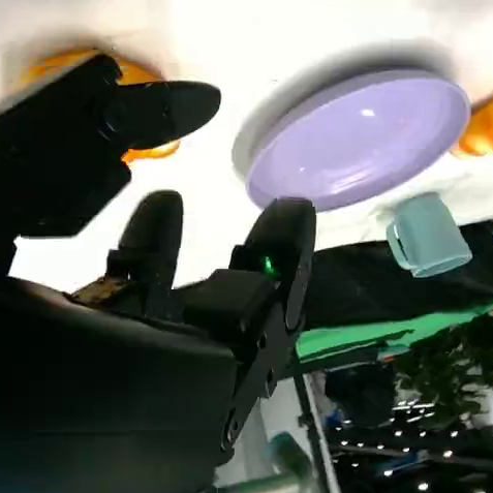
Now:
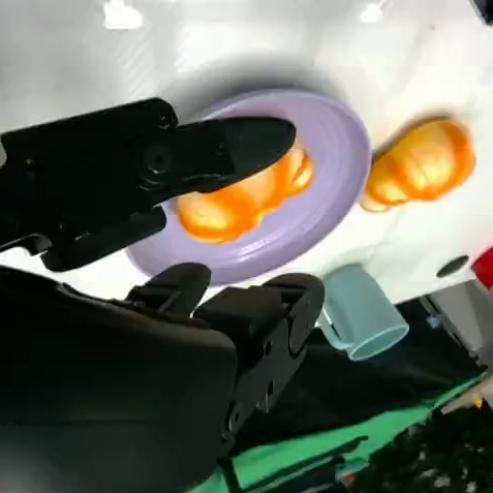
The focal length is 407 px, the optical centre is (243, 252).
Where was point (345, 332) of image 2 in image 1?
[412, 253]
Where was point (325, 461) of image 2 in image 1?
[370, 344]
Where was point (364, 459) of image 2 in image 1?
[405, 346]
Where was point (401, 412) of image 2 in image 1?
[449, 314]
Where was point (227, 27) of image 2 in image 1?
[361, 22]
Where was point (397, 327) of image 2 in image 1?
[460, 256]
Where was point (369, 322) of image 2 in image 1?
[436, 248]
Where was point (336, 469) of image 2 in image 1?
[378, 351]
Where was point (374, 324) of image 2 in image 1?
[440, 250]
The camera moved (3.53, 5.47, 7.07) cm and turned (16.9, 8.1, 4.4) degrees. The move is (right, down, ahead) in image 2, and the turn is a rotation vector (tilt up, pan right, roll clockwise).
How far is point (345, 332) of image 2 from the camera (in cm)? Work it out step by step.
Match in image 1: (412, 253)
Lens distortion: small
Corrected for the turn = (412, 253) rotated by (-16.9, -8.1, -4.4) degrees = (357, 363)
Disparity in y = 363 - 332 = 31 px
Pixels from centre = 363 - 252 = 111 px
Depth = (focal length * move down - pixels from centre * move ahead) / disparity = (407 * 5.47 - 111 * 7.07) / 31 = (2226.29 - 784.77) / 31 = 1441.52 / 31 = 46.5 cm
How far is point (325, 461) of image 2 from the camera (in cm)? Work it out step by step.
Match in image 1: (370, 344)
Lens distortion: small
Corrected for the turn = (370, 344) rotated by (-16.9, -8.1, -4.4) degrees = (332, 468)
Disparity in x = 332 - 325 = 7 px, too small to triangulate
Depth by eye ~ 110.5 cm
